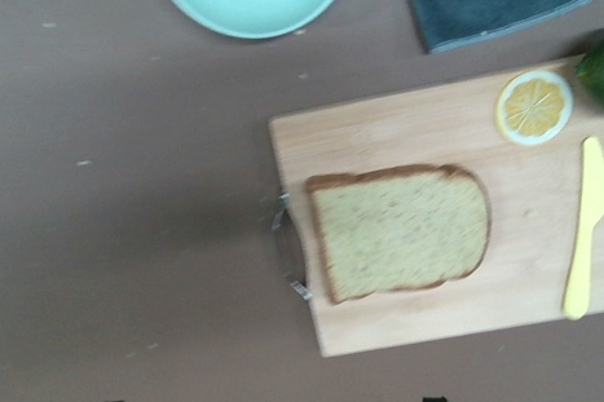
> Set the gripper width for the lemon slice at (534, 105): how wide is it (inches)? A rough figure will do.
2 inches, roughly.
